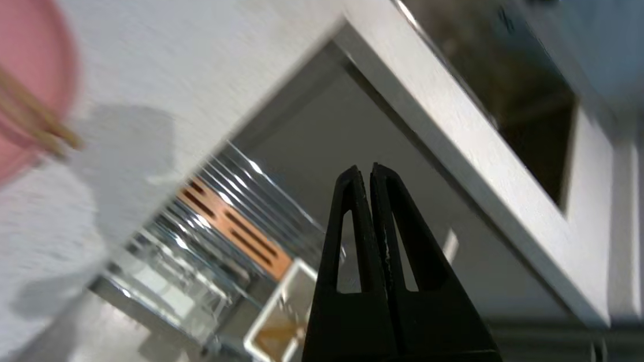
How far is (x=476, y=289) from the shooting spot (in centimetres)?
76.6

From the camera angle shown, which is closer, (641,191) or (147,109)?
(147,109)

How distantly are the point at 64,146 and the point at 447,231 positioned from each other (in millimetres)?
586

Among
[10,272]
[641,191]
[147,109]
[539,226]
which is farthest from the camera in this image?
[641,191]

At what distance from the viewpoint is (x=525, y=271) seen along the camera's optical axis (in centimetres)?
65.5

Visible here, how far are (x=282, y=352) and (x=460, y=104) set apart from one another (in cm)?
47.2

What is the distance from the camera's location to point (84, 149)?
26.6cm

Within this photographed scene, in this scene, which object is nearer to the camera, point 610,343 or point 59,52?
point 59,52

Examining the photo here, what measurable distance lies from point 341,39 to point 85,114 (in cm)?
31.4

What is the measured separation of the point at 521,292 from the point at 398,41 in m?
0.54

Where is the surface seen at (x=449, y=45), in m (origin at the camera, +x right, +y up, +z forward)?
(0.327, 0.350, 0.965)

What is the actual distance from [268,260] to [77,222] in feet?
1.29

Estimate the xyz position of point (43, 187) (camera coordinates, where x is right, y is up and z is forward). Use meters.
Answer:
(-0.180, -0.005, 0.248)

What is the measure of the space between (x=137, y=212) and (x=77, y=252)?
0.04 meters

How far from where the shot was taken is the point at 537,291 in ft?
2.23

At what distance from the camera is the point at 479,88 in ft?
3.31

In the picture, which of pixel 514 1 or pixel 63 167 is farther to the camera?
pixel 514 1

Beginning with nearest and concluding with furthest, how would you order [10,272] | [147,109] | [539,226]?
1. [10,272]
2. [147,109]
3. [539,226]

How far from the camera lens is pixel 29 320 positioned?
234 millimetres

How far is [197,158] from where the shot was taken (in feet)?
1.00

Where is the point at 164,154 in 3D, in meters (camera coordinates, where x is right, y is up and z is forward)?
(-0.121, 0.020, 0.293)

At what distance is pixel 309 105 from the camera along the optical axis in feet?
2.08

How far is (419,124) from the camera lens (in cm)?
52.0
